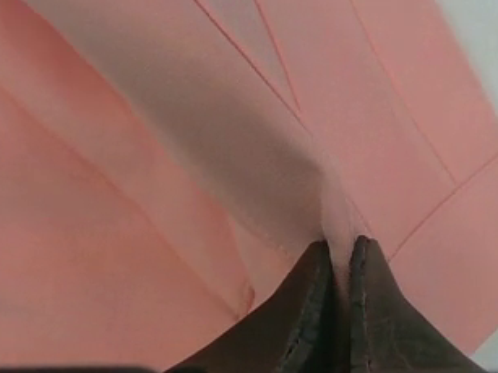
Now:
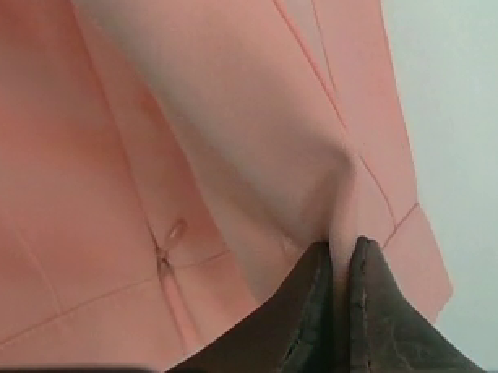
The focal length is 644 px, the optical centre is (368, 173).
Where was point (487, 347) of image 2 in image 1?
out of view
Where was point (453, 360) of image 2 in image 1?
on the gripper
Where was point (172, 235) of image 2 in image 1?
out of view
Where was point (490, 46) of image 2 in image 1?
out of view
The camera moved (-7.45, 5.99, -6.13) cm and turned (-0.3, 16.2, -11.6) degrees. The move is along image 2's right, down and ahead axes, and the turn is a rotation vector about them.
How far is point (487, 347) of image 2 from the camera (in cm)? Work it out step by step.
Match in image 1: out of view, so can't triangulate
Depth by eye: about 33.8 cm
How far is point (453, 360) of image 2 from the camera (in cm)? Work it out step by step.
Match in image 1: it moves with the camera, so can't triangulate
Depth by eye: about 8.1 cm
